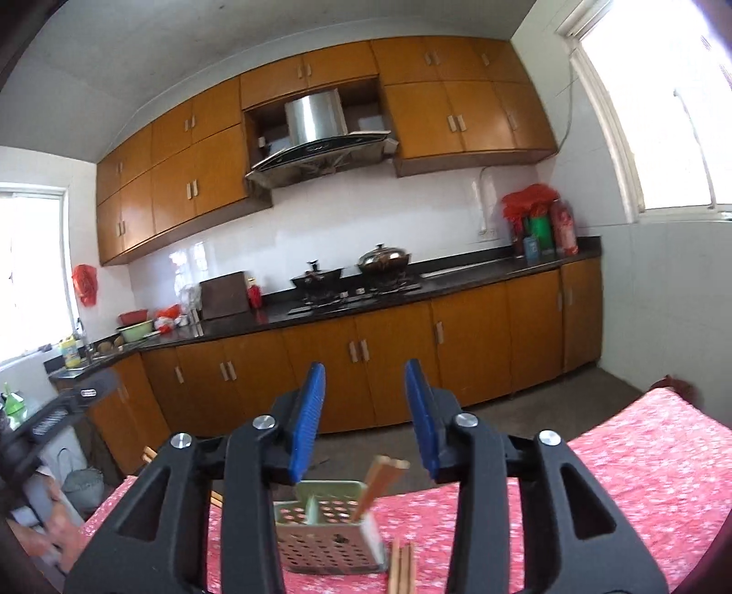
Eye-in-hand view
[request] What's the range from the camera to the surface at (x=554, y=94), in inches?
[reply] Depth: 45.4 inches.
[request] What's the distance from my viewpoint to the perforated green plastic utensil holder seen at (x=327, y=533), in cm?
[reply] 20.4 centimetres.
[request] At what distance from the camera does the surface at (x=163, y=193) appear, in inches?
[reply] Approximately 58.9 inches.
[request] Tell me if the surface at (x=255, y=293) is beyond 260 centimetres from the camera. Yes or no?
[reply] no
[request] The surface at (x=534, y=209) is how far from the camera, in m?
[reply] 1.550 metres, roughly.
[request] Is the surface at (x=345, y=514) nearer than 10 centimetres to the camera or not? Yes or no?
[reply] no
